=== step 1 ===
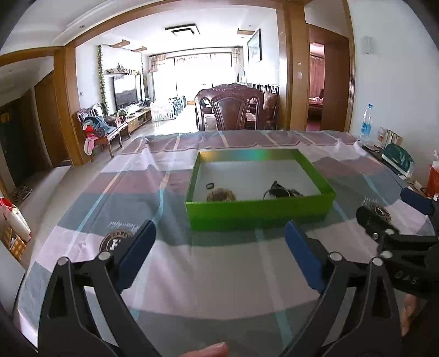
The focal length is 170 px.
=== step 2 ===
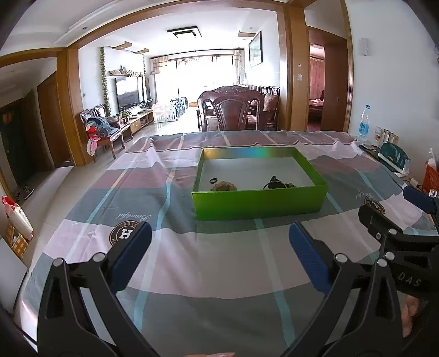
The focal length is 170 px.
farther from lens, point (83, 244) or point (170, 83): Point (170, 83).
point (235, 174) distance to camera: 48 centimeters.
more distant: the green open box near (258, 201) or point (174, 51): Point (174, 51).
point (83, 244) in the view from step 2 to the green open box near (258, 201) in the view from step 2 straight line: 39 centimeters.
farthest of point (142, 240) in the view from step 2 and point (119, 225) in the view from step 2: Point (119, 225) in the view from step 2.
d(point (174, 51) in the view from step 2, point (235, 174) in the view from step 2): 594 centimeters.
